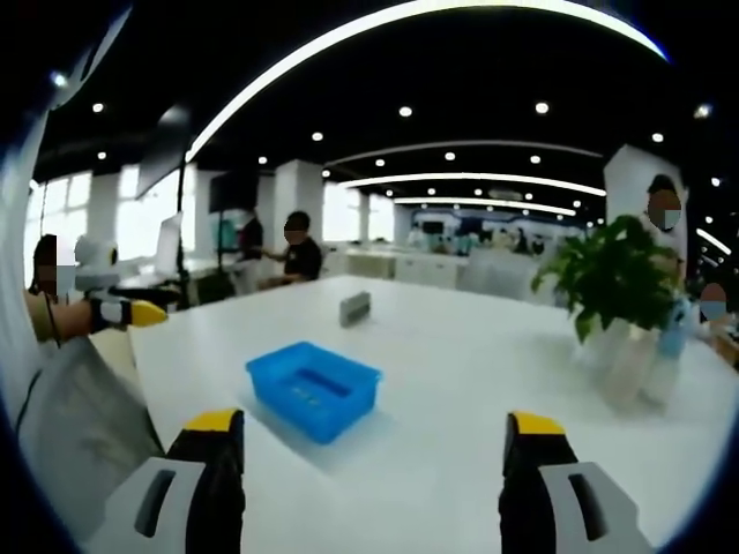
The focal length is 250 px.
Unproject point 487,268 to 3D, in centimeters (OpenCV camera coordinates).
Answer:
(76.3, -18.0, 149.6)

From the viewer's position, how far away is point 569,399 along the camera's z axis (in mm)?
287

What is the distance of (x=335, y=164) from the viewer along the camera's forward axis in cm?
416.6

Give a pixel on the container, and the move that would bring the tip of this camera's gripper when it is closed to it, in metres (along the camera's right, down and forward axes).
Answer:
(311, 390), offset (-0.099, 0.085, 0.223)

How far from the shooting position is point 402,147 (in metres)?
3.337

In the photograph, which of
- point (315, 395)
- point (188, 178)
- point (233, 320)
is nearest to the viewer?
point (315, 395)

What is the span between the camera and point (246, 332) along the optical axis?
21.64 inches

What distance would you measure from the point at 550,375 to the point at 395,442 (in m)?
0.341

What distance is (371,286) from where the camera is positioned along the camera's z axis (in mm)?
1143

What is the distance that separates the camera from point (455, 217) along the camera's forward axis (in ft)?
16.563

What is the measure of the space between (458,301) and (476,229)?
181.40 inches

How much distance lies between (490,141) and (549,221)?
2.422 m

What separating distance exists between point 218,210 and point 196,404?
5.939 feet

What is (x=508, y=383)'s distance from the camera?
36.5 cm

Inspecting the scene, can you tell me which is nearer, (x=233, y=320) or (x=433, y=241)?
(x=233, y=320)

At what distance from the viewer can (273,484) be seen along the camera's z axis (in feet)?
0.583

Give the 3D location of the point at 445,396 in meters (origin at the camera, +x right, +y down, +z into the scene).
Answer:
(0.112, 0.157, 0.347)

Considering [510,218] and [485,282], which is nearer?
[485,282]
